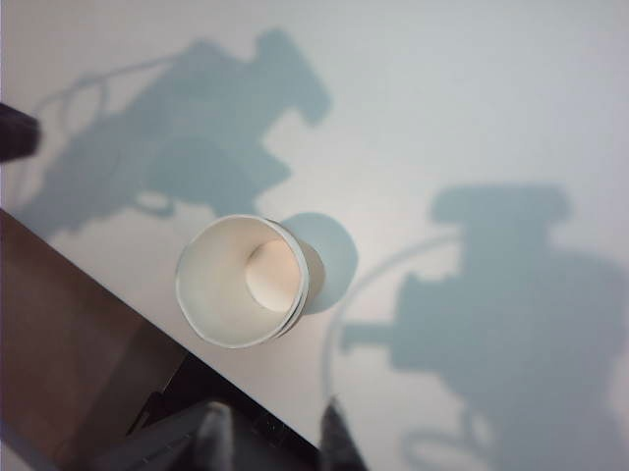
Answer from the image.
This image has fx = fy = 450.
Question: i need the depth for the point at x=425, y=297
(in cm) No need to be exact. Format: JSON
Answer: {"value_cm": 34}

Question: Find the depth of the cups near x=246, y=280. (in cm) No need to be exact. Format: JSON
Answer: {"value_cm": 33}

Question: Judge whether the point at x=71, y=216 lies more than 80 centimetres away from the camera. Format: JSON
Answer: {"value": false}

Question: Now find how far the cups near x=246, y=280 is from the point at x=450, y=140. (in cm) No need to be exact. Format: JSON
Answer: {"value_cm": 19}

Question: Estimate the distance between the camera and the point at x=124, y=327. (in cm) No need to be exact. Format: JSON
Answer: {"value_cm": 122}

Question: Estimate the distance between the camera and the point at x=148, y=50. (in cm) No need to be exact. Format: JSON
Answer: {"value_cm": 40}

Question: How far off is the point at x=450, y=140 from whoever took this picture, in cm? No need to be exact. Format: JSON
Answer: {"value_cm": 34}

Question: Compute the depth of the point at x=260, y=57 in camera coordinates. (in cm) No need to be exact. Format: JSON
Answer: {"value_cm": 37}

